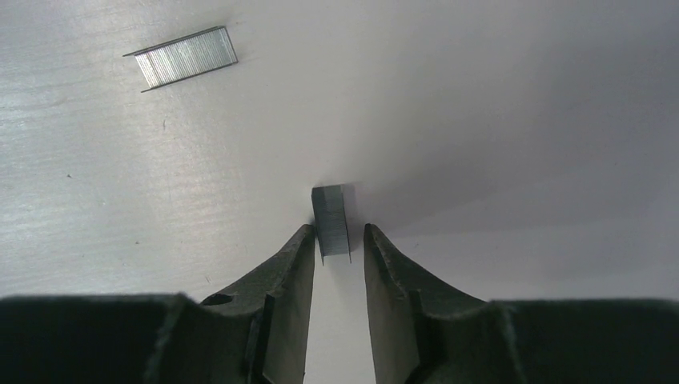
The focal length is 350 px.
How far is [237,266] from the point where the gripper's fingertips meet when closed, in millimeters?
50

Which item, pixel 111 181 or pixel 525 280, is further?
pixel 525 280

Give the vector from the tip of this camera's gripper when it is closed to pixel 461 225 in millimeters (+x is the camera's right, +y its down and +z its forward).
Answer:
(55, -3, 3)

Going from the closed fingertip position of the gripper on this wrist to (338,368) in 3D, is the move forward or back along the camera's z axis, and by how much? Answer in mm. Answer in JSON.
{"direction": "forward", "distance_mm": 40}

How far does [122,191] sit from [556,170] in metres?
0.180

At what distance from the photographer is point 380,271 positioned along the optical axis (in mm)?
94

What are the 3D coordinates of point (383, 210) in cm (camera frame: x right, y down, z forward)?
(1.8, 0.8, 14.8)

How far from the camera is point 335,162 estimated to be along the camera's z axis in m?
0.138

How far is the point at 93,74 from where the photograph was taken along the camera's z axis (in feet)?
0.398

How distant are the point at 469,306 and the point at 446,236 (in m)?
0.092

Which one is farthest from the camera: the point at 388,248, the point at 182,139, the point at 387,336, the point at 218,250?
the point at 218,250

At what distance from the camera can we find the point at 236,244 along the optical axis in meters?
0.153

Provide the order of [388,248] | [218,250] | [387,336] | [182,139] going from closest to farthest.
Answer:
[387,336], [388,248], [182,139], [218,250]

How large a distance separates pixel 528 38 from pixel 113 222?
180mm

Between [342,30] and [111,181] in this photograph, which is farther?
[111,181]

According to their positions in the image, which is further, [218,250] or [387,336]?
[218,250]

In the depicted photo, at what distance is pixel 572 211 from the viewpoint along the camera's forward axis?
0.494ft

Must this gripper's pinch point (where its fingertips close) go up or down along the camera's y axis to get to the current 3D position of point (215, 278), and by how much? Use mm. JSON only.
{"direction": "down", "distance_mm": 24}

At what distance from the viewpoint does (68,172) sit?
13.7 cm

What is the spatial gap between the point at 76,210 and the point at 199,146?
0.207 ft

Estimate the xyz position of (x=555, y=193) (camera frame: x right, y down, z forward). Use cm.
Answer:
(9.1, 0.0, 14.7)

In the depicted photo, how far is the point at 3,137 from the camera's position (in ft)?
0.426

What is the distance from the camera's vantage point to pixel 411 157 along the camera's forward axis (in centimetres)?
13.8

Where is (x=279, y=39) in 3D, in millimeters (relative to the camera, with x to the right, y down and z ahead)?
(-22, -53, 118)

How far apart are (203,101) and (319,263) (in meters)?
0.084

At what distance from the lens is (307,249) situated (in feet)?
0.387

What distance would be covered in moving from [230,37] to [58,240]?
0.390 feet
